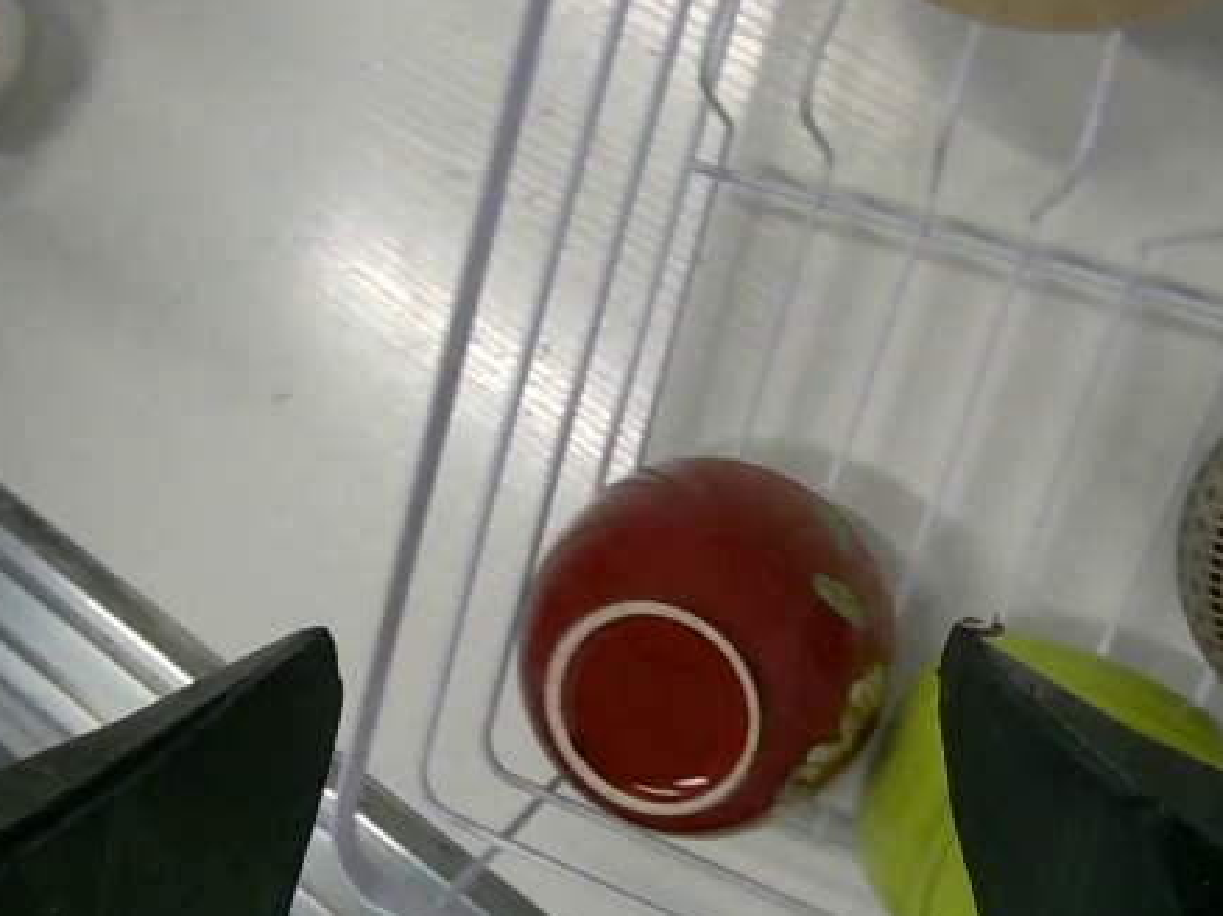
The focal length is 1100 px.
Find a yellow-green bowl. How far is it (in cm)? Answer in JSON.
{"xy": [914, 864], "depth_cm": 30.3}
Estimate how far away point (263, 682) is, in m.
0.125
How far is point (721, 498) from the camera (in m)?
0.314
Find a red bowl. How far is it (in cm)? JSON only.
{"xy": [710, 638], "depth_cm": 28.1}
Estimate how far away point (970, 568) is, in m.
0.346
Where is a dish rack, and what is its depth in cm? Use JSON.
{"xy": [964, 275], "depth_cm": 33.3}
